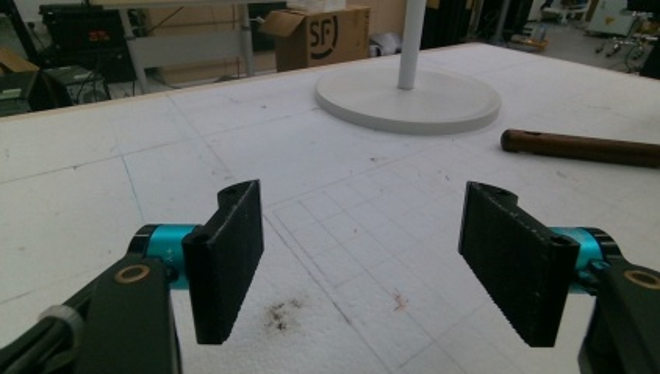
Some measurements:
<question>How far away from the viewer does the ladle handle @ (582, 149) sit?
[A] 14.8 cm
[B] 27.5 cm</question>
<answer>B</answer>
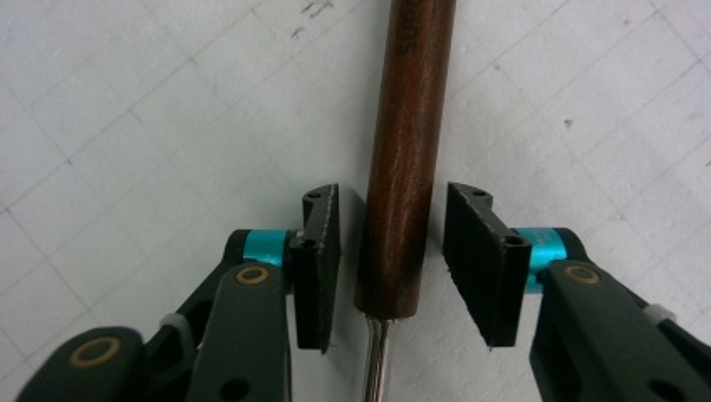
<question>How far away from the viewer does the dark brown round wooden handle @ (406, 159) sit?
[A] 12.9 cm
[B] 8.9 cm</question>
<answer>B</answer>
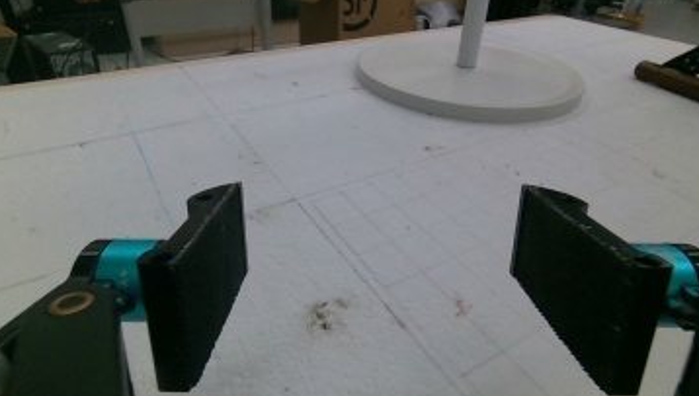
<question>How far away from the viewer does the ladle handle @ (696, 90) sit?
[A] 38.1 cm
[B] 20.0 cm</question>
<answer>A</answer>
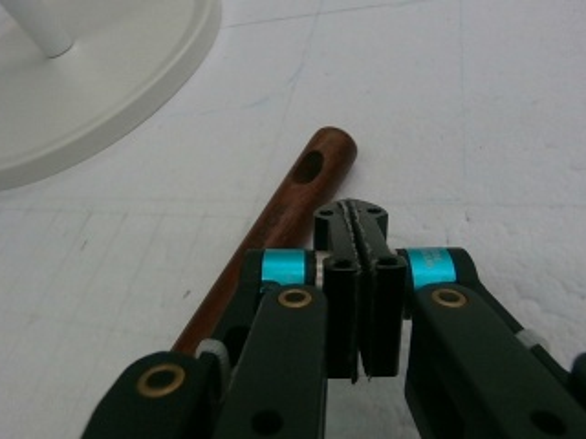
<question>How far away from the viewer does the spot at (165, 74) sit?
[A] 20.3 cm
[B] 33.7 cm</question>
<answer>A</answer>
